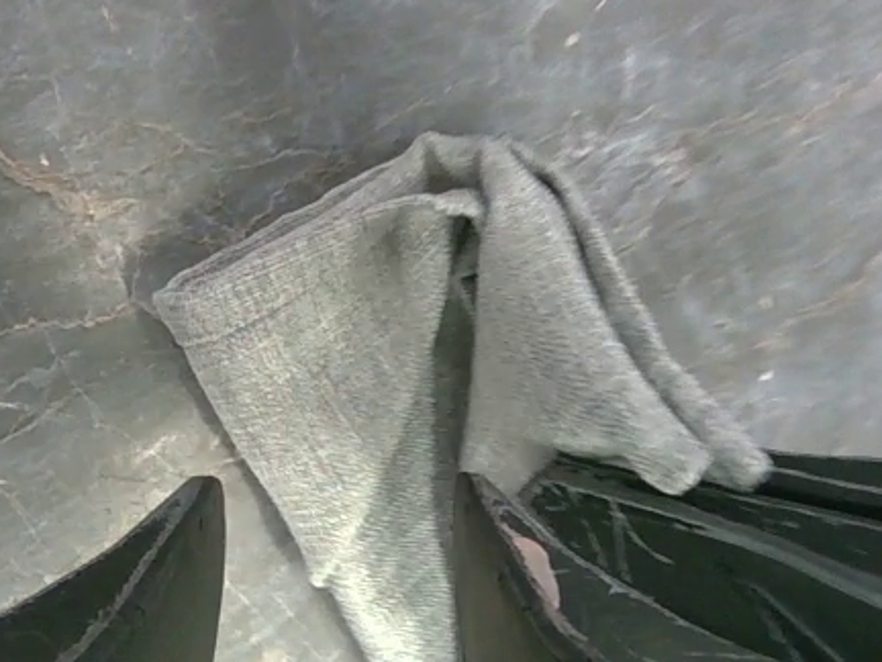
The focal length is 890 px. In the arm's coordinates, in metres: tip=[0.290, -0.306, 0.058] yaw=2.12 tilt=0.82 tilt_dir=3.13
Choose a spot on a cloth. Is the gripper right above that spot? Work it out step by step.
Cloth: pixel (388, 379)
Going straight down, the gripper lands at: (268, 458)
Gap right in the image ≈ 0.023 m
Gap up in the image ≈ 0.015 m
Image right, in the arm's axes = (cos(yaw), sin(yaw)) = (cos(2.12), sin(2.12)) = (-0.522, 0.853)
Image up, in the arm's axes = (-sin(yaw), cos(yaw)) = (-0.853, -0.522)
Move = gap right * image right + gap up * image up = 0.023 * (-0.522, 0.853) + 0.015 * (-0.853, -0.522) = (-0.025, 0.012) m
Target = tip + move = (0.290, -0.306) + (-0.025, 0.012) = (0.265, -0.294) m
Distance to move = sqrt((-0.025)^2 + 0.012^2) = 0.028 m
Lined up (within 0.02 m)? 0.028 >= 0.02, so no
